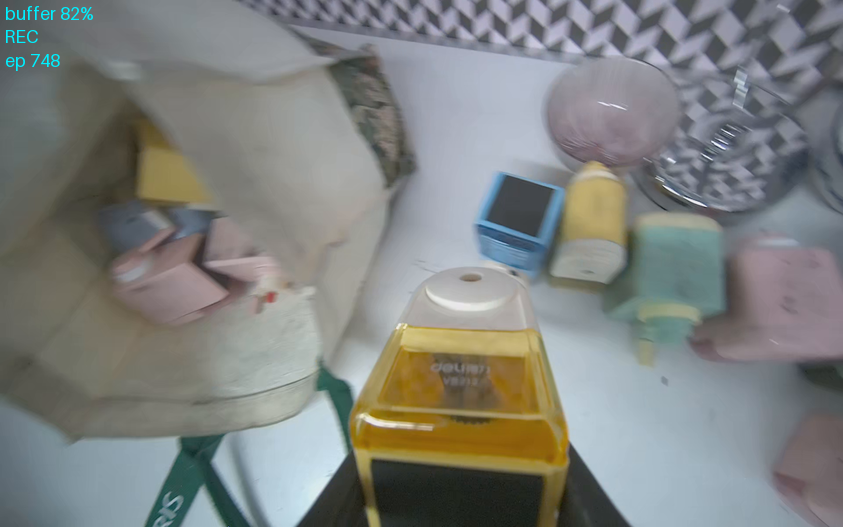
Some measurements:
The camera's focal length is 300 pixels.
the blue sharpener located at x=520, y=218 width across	5.7 cm.
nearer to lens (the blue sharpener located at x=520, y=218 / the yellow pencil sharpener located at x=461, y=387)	The yellow pencil sharpener.
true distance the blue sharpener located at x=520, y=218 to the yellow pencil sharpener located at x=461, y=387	17.6 cm.
